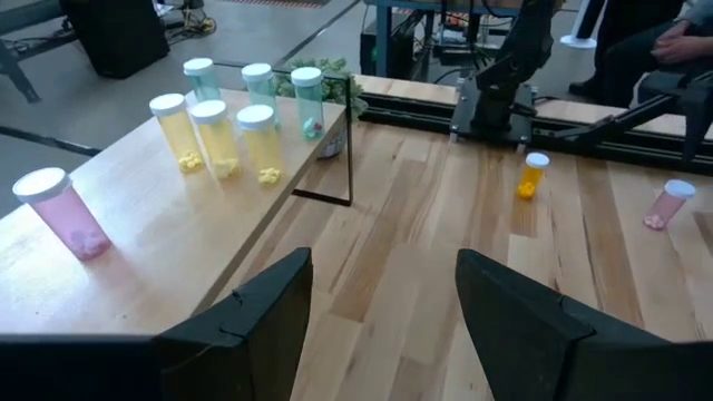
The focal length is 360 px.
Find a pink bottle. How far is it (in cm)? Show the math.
Pixel: (42, 189)
Endpoints: (50, 226), (79, 198)
Size in pixels = sqrt((79 - 50)^2 + (226 - 198)^2) = 40 px
Physical size: about 2.4 cm
Depth = focal length * physical size / size in pixels = 360 * 2.4 / 40 = 21.6 cm
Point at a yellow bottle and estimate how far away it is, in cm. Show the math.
Pixel: (256, 116)
Endpoints: (252, 106), (277, 181)
Size in pixels = sqrt((277 - 252)^2 + (181 - 106)^2) = 79 px
Physical size: about 6.3 cm
Depth = focal length * physical size / size in pixels = 360 * 6.3 / 79 = 28.7 cm
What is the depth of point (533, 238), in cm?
44.0
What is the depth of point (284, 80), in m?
0.45
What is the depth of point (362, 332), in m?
0.36
